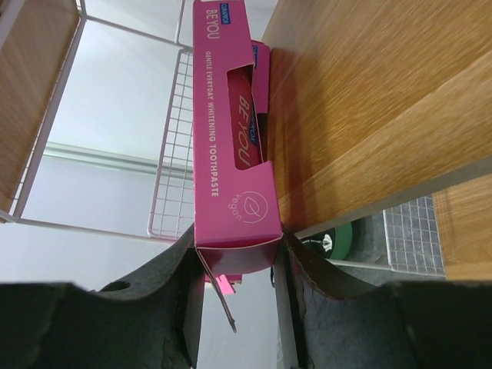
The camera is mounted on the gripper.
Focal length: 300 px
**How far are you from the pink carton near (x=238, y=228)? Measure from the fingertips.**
3.7cm.

